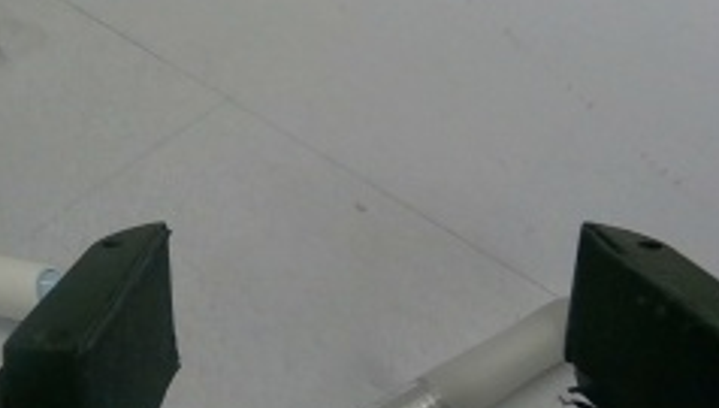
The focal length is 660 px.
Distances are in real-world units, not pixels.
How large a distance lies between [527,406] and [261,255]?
0.223 feet

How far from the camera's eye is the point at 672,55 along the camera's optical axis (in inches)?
8.85

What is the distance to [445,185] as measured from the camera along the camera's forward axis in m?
0.176

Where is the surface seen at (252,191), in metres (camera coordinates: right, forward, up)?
(-0.028, 0.169, 0.003)

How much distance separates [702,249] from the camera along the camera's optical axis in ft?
0.557

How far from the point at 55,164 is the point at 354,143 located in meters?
0.081

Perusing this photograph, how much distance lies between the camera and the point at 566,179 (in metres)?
0.182

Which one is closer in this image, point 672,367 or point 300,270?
point 672,367

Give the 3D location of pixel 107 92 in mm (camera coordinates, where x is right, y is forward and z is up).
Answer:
(-75, 191, 33)

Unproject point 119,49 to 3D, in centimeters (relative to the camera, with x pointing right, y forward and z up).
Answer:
(-7.7, 20.6, 4.9)

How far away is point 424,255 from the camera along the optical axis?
160mm

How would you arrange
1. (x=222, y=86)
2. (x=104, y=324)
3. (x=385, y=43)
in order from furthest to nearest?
1. (x=385, y=43)
2. (x=222, y=86)
3. (x=104, y=324)

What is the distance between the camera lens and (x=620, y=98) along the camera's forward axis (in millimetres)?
208

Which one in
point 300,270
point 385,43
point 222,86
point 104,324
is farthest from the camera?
point 385,43

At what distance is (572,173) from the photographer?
0.603ft

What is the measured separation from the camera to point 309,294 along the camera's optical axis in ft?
0.491

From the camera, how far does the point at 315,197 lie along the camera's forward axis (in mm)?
170

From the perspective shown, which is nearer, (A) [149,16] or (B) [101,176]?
(B) [101,176]

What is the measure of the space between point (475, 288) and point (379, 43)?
0.319 ft

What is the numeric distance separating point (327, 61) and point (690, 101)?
112mm

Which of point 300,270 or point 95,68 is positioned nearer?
point 300,270

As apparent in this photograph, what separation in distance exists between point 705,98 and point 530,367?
12.4 cm

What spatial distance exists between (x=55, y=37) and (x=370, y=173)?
0.115 metres
